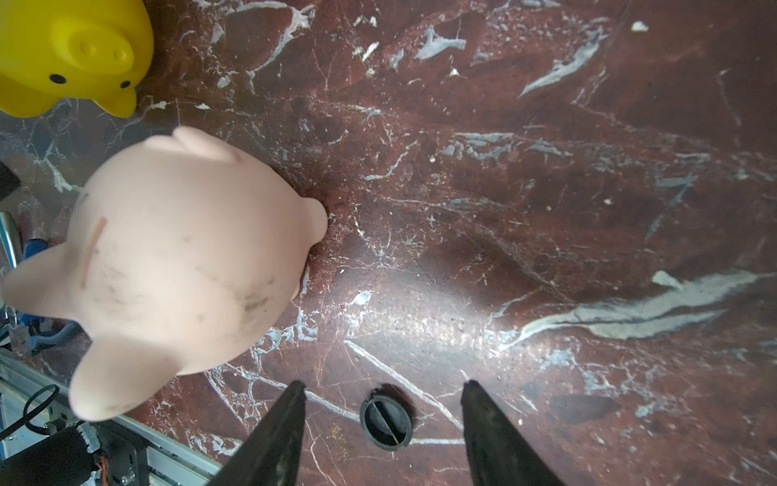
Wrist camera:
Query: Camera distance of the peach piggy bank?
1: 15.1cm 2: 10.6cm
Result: 2
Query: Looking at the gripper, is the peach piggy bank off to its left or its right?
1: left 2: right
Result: 1
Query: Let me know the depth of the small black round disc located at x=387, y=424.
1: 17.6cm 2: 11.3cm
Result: 1
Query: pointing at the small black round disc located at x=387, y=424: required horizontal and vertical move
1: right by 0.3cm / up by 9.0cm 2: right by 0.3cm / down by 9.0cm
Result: 2
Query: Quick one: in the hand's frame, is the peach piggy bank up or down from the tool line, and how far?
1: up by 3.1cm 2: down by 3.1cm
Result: 1
